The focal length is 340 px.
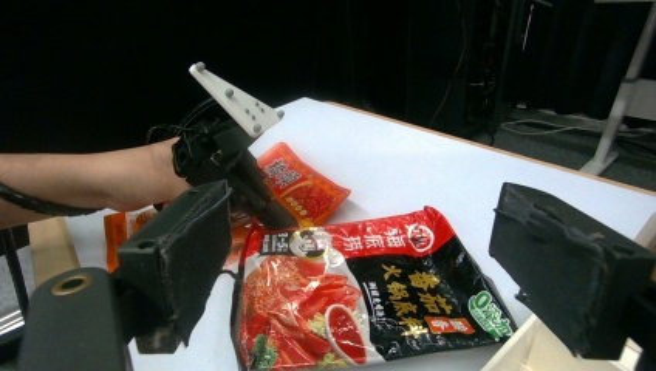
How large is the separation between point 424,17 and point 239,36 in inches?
29.08

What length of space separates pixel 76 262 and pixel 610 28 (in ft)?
7.312

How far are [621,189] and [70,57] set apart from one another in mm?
1278

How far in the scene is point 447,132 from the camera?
5.465 feet

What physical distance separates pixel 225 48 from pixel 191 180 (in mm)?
1126

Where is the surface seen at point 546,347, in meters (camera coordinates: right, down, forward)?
(0.130, 0.095, 0.196)

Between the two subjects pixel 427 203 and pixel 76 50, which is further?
pixel 76 50

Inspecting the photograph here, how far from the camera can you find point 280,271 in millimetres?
288

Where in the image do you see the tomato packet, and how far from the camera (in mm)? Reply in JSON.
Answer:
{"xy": [364, 302], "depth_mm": 260}

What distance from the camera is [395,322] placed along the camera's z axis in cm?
24.0

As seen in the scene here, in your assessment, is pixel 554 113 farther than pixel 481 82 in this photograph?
Yes

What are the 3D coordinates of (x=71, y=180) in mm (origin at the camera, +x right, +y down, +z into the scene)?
(-228, -5, 298)

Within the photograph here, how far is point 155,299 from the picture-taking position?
0.065m

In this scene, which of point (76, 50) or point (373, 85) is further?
point (373, 85)

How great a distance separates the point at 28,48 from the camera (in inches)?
35.35

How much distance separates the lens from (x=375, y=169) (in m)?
0.471

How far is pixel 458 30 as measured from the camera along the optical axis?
54.13 inches

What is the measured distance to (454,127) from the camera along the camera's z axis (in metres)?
1.654
